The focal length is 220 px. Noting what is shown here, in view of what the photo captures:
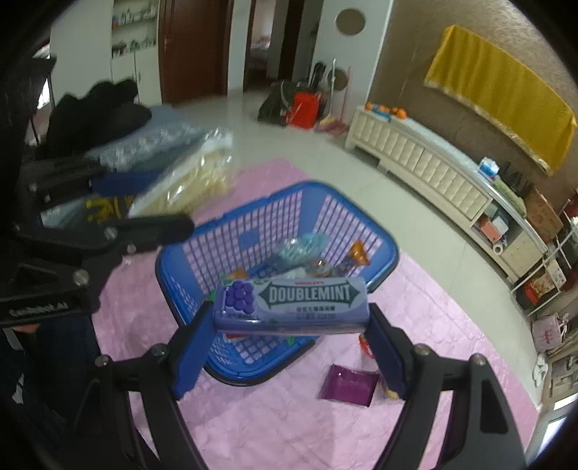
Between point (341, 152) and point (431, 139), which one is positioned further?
point (341, 152)

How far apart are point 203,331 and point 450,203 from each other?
1.578 metres

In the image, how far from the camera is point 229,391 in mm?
240

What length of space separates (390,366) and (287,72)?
12.452 ft

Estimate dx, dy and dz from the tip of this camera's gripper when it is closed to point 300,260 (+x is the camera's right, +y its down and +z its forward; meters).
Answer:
(0.014, -0.016, 0.188)

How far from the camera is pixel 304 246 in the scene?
12.47 inches

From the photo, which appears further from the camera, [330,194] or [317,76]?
[317,76]

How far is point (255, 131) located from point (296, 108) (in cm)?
39.4

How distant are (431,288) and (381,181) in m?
1.168

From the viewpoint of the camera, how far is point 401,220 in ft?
3.812

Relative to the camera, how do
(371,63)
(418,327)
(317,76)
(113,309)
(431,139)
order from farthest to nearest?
(317,76)
(371,63)
(431,139)
(418,327)
(113,309)

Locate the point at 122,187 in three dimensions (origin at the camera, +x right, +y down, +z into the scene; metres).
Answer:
(-0.110, -0.038, 0.111)

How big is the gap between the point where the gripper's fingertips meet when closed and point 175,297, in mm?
125

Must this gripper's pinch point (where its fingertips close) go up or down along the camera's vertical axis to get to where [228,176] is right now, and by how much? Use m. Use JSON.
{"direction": "up", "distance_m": 0.071}

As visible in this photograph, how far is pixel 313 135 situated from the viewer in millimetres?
1679

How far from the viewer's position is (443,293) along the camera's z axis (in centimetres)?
37.6

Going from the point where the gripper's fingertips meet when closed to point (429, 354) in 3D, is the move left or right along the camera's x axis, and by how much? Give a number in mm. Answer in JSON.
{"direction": "right", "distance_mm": 51}

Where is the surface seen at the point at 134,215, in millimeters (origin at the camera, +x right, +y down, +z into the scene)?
(-102, -20, 118)

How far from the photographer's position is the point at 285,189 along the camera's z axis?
11.97 inches

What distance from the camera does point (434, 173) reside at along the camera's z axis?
3.822ft

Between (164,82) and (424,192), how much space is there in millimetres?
2723

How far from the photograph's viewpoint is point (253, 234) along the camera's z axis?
1.025 feet

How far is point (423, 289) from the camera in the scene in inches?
14.79

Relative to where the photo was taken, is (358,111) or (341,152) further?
(341,152)

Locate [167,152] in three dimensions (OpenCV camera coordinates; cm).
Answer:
(-39.2, -29.8, 58.7)

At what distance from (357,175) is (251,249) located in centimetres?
124.8

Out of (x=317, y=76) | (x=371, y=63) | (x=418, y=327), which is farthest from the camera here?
(x=317, y=76)
